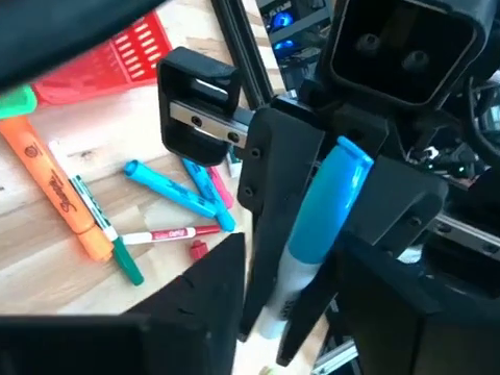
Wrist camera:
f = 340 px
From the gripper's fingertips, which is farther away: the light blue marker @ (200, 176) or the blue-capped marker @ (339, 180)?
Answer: light blue marker
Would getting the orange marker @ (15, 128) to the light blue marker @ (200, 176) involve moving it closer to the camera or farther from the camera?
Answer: farther
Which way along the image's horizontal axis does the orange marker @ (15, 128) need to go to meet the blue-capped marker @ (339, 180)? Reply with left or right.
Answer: right
